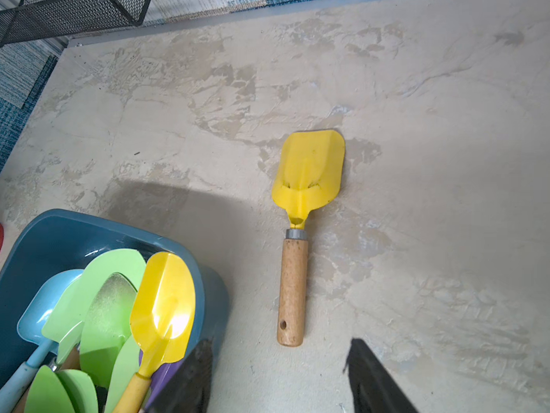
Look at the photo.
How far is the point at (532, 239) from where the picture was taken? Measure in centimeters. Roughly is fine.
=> About 19 cm from the camera.
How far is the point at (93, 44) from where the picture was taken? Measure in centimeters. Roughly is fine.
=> About 51 cm from the camera.
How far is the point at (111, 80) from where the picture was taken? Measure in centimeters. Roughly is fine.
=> About 45 cm from the camera.
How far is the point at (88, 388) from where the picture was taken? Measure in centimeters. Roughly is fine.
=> About 24 cm from the camera.
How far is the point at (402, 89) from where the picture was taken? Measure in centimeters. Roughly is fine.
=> About 26 cm from the camera.
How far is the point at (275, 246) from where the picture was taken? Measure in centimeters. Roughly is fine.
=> About 26 cm from the camera.
